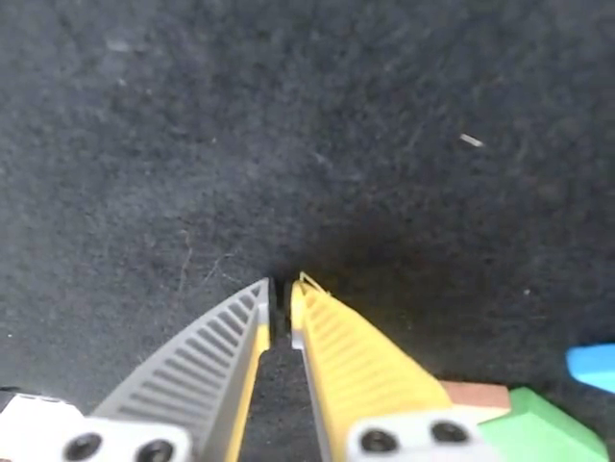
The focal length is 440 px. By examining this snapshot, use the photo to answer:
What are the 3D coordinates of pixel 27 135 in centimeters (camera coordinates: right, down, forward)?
(-5.5, -1.8, 8.9)

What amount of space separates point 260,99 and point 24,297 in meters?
0.108

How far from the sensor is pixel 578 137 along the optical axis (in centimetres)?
6.8

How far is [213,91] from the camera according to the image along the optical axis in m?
0.075

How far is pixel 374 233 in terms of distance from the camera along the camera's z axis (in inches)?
3.52

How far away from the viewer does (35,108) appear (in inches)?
3.31

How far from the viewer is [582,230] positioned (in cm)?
8.0

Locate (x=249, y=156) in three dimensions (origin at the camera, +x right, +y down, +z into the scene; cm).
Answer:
(-0.9, -1.3, 8.2)

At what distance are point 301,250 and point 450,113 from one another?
0.142 ft

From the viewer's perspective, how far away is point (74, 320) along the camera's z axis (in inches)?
5.45

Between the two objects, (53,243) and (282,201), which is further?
(53,243)

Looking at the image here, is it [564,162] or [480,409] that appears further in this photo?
[480,409]

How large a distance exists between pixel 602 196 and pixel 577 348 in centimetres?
4.3

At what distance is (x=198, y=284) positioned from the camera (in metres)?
0.113

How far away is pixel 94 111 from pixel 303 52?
0.042 metres

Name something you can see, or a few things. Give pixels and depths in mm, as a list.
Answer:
- tan triangle (477, 393): 116 mm

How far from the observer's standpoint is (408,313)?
0.105m
